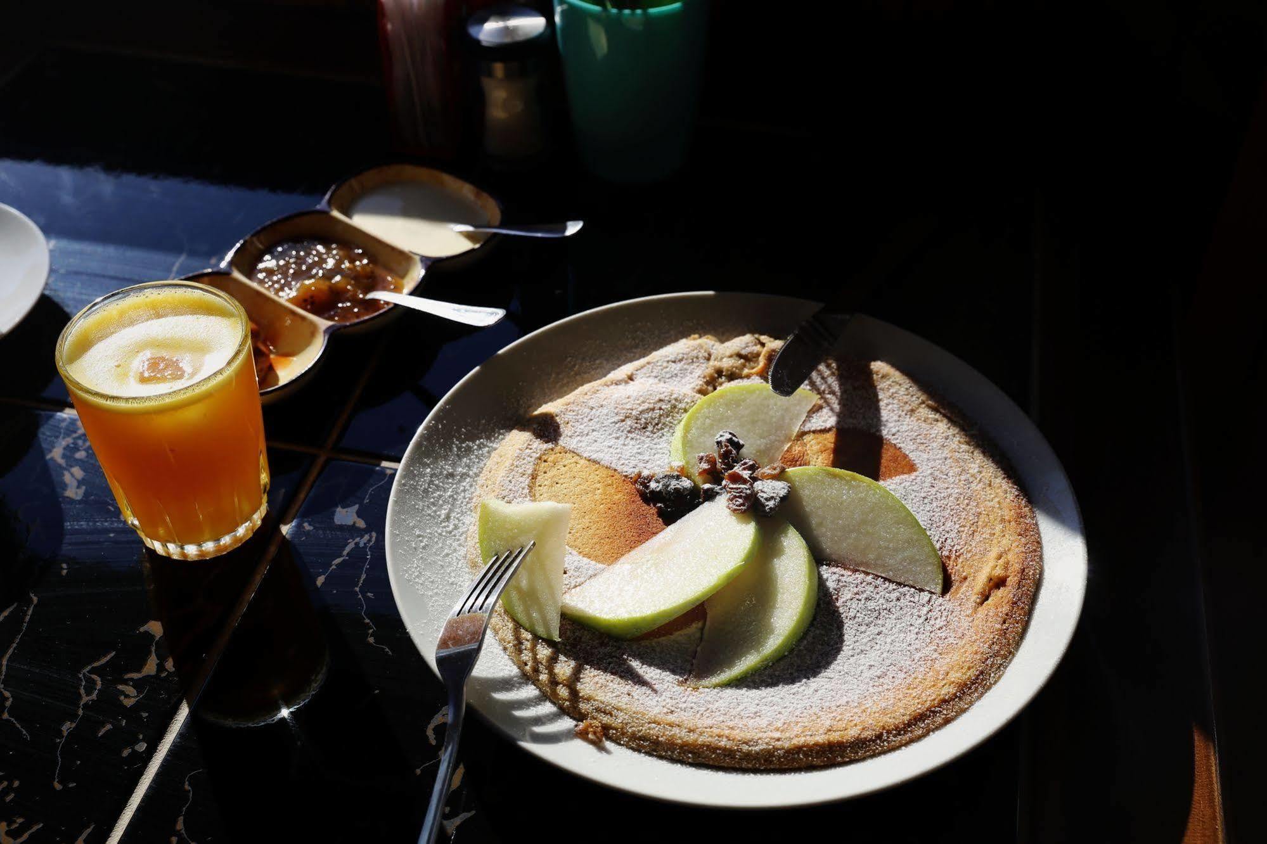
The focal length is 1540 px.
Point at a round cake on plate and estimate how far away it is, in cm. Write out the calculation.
Position in the image: (859, 613)
Endpoints: (479, 497), (1027, 608)
Apparent size = √((1027 − 479)² + (608 − 497)²) = 559 px
Physical size ≈ 21.3 cm
Distance from the camera = focal length × physical size ÷ apparent size = 1540 × 21.3 ÷ 559 = 58.7 cm
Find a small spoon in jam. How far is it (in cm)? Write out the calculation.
Position in the image: (442, 308)
Endpoints: (365, 294), (501, 319)
Apparent size = √((501 − 365)² + (319 − 294)²) = 138 px
Physical size ≈ 6.3 cm
Distance from the camera = focal length × physical size ÷ apparent size = 1540 × 6.3 ÷ 138 = 70.3 cm
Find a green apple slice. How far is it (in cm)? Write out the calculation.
Position in the image: (667, 571)
Endpoints: (578, 622), (755, 521)
Apparent size = √((755 − 578)² + (622 − 521)²) = 204 px
Physical size ≈ 7.7 cm
Distance from the camera = focal length × physical size ÷ apparent size = 1540 × 7.7 ÷ 204 = 58.1 cm
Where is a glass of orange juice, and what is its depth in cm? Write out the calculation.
Position in the image: (171, 413)
Endpoints: (133, 286), (214, 555)
Apparent size = √((214 − 133)² + (555 − 286)²) = 281 px
Physical size ≈ 10.7 cm
Distance from the camera = focal length × physical size ÷ apparent size = 1540 × 10.7 ÷ 281 = 58.6 cm
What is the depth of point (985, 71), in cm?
88.5
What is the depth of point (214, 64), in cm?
93.0
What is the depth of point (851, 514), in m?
0.604
